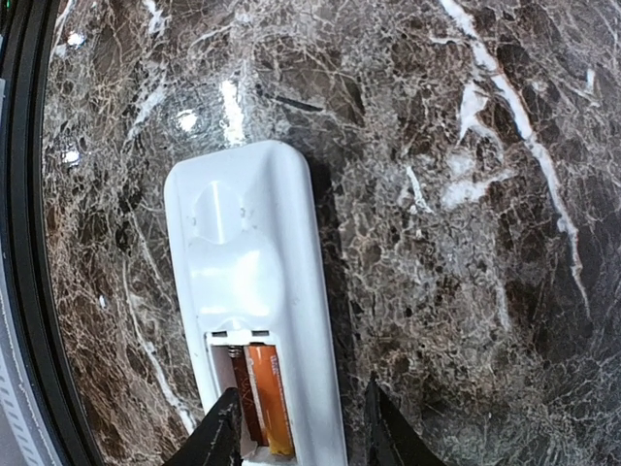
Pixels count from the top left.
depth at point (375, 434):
7.7 centimeters
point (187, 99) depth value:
11.7 centimeters
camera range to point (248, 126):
11.2 centimeters
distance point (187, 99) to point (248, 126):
3.0 centimeters
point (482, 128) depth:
9.4 centimeters
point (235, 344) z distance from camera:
9.5 centimeters
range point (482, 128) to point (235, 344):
10.4 centimeters
